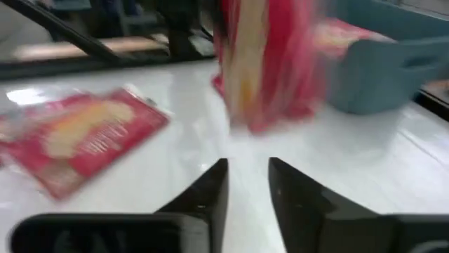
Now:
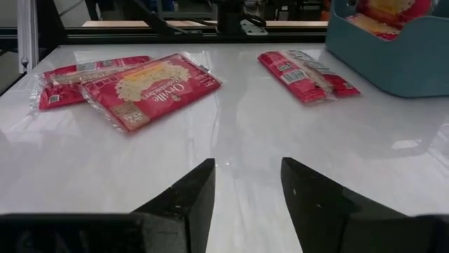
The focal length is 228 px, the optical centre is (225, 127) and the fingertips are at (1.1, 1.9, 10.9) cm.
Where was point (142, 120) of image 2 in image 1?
[75, 180]
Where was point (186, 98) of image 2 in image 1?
[129, 143]
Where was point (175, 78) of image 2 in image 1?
[117, 120]
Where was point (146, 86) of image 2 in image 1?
[82, 136]
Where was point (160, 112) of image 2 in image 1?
[96, 166]
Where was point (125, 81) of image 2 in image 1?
[58, 132]
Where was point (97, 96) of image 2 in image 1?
[22, 158]
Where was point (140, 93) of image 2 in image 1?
[75, 146]
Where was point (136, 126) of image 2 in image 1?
[67, 189]
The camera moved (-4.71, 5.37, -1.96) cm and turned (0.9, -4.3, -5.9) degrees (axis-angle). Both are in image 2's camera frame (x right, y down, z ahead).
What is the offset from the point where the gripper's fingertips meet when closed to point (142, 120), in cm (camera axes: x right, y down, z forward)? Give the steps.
In image 1: (75, 180)
Lens distortion: small
Without the rotation = (75, 180) rotated by (-0.9, 4.3, 5.9) degrees = (93, 167)
Disparity in x = 93 - 142 = -49 px
Pixels from centre = 93 - 225 = -132 px
Depth = (focal length * move right - pixels from centre * move ahead) / disparity = (228 * (-4.71) - (-132) * (-1.96)) / (-49) = (-1073.88 - 258.72) / (-49) = -1332.6 / (-49) = 27.2 cm
Right of the camera = (x - centre x) * depth / focal length = (142 - 225) * 27.2 / 228 = -9.9 cm
Down from the camera = (y - centre y) * depth / focal length = (120 - 127) * 27.2 / 228 = -0.8 cm
From the fingertips = (right, down, depth) - fingertips = (-9.9, -0.8, 27.2) - (1.1, 1.9, 10.9) = (-11.0, -2.7, 16.3) cm
Would the fingertips close on that exact spot? no
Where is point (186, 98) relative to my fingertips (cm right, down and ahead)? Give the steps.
In image 1: (129, 143)
Lens distortion: small
Without the rotation = (129, 143) rotated by (-0.9, 4.3, 5.9) degrees = (147, 137)
Disparity in x = 147 - 186 = -39 px
Pixels from centre = 147 - 225 = -78 px
Depth = (focal length * move right - pixels from centre * move ahead) / disparity = (228 * (-4.71) - (-78) * (-1.96)) / (-39) = (-1073.88 - 152.88) / (-39) = -1226.76 / (-39) = 31.5 cm
Right of the camera = (x - centre x) * depth / focal length = (186 - 225) * 31.5 / 228 = -5.4 cm
Down from the camera = (y - centre y) * depth / focal length = (98 - 127) * 31.5 / 228 = -4.0 cm
From the fingertips = (right, down, depth) - fingertips = (-5.4, -4.0, 31.5) - (1.1, 1.9, 10.9) = (-6.5, -5.9, 20.6) cm
Would the fingertips close on that exact spot? no
